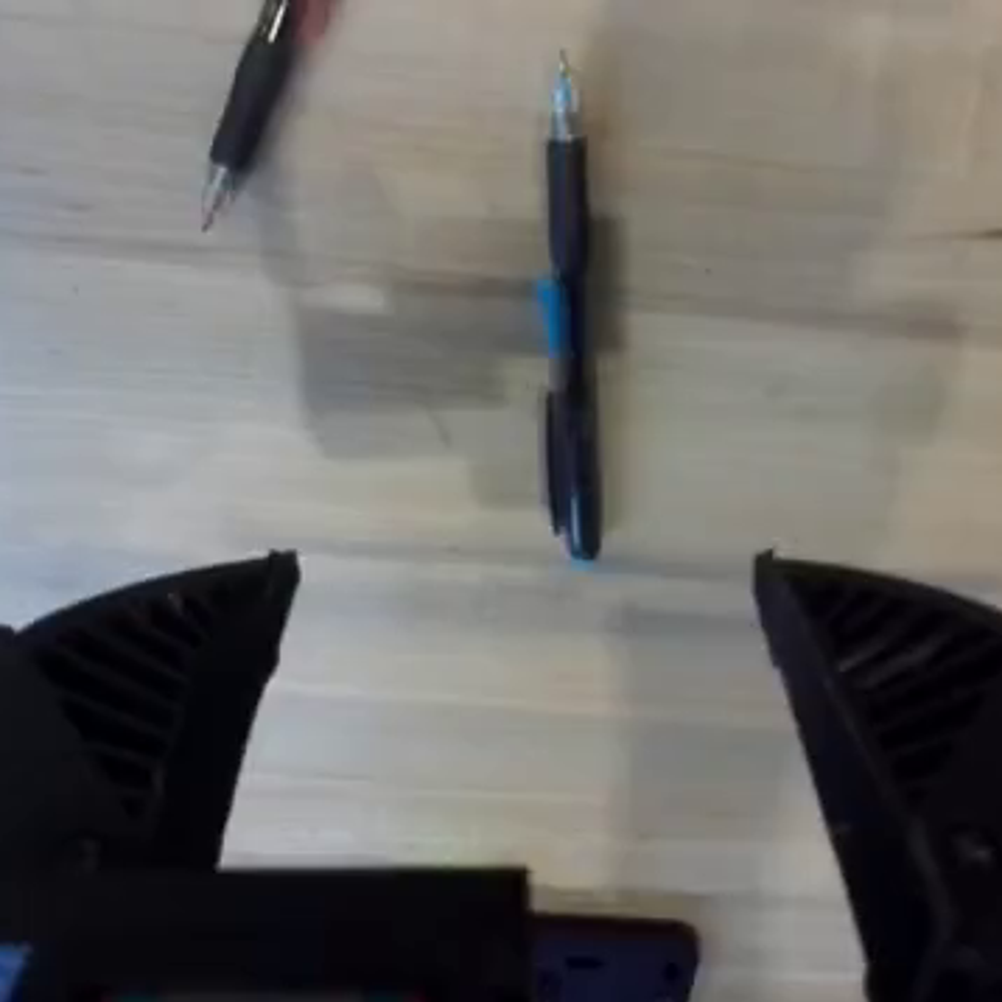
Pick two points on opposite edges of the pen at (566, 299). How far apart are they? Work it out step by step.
Actual size ≈ 14.1 cm
Endpoints: (557, 77), (577, 558)
Apparent size = √((577 - 557)² + (558 - 77)²) = 481 px
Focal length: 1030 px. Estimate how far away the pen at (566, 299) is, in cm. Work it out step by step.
Depth = focal length × actual size / apparent size = 1030 × 14.1 / 481 = 30.2 cm
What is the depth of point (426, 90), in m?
0.272
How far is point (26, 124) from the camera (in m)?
0.272
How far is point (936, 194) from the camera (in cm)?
28.8
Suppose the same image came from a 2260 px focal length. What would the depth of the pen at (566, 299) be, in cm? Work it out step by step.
Depth = focal length × actual size / apparent size = 2260 × 14.1 / 481 = 66.2 cm
